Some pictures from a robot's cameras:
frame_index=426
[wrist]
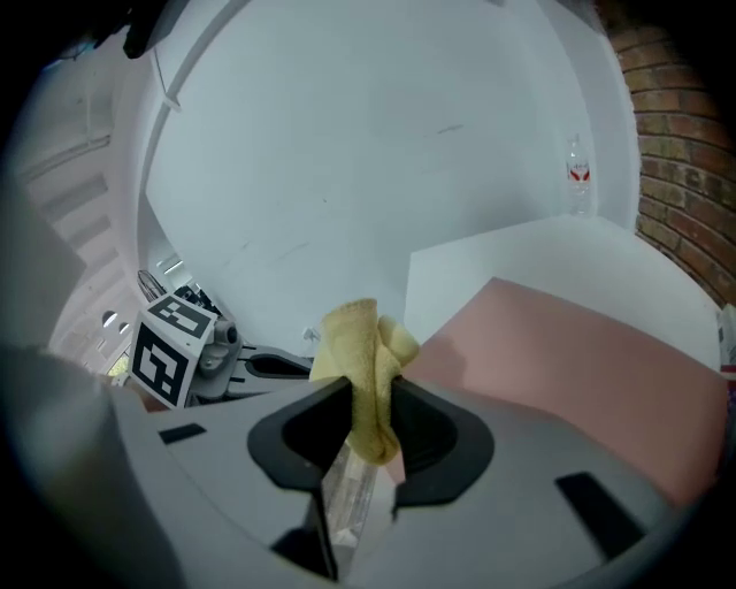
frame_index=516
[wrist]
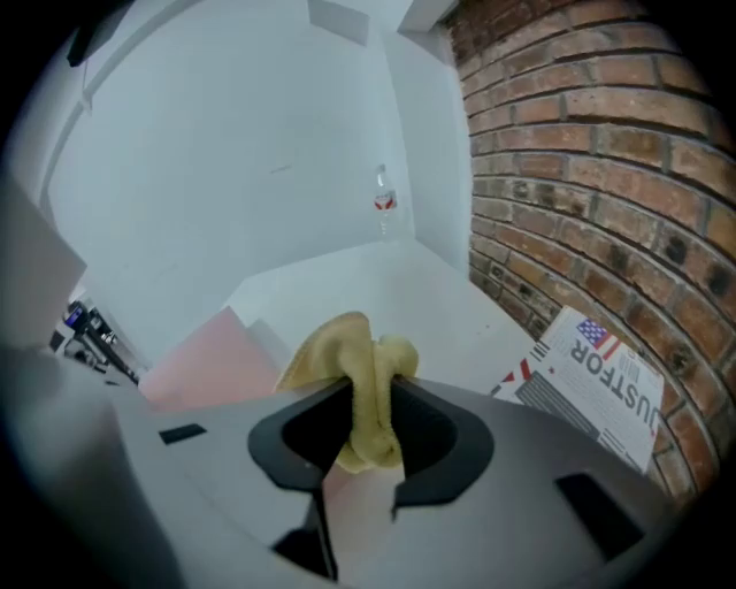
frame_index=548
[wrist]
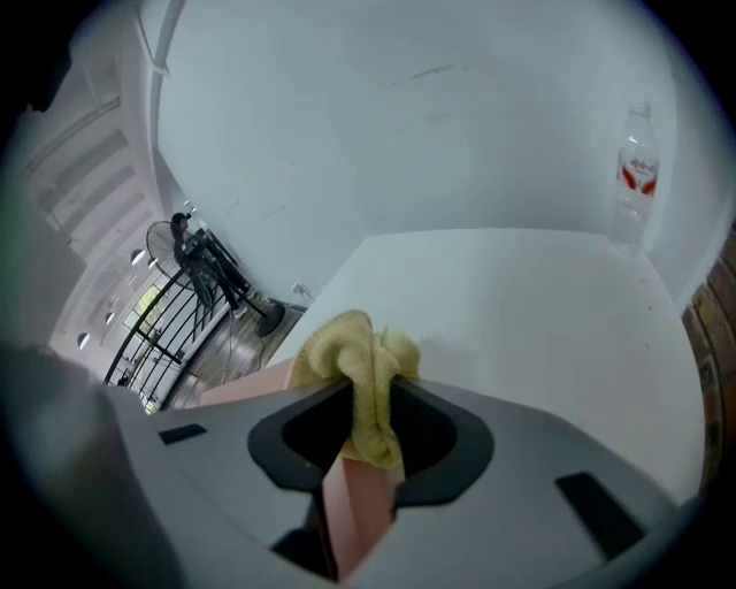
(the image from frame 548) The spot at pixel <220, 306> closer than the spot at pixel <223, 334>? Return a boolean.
False

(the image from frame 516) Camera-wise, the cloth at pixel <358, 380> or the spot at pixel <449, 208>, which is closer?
The cloth at pixel <358, 380>.

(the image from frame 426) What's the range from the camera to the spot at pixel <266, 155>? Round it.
20 inches.

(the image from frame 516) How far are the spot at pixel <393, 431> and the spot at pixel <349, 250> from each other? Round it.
20 inches.

